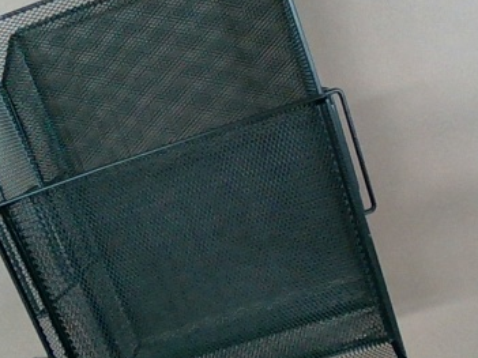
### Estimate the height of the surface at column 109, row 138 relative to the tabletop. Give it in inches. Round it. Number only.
0

